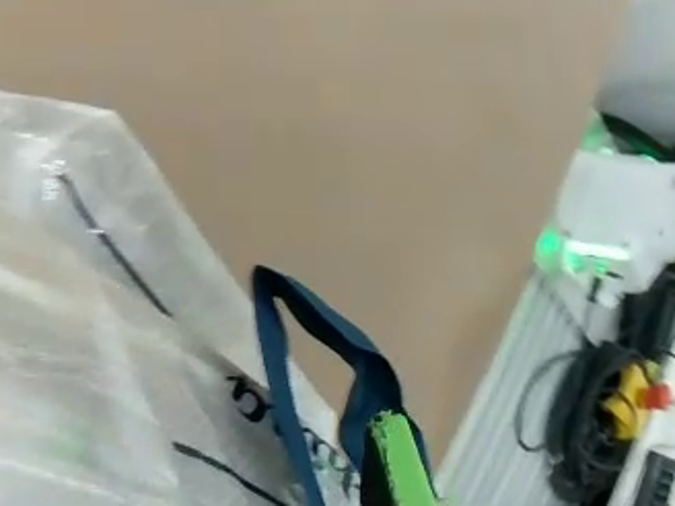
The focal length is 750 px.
Q: So how far away from us is the surface at (287, 118) in this picture?
A: Around 41.1 cm
Q: Give me the range from the camera to the surface at (505, 202).
A: Around 55.8 cm
Q: What is the distance between the camera and the surface at (622, 348)?
A: Around 88.6 cm
Q: Compared with the surface at (525, 414), is the surface at (36, 77) farther from the camera? Reply YES or NO.
A: NO
Q: How far into the scene is the surface at (387, 153), counting from the camera?
A: Around 46.7 cm
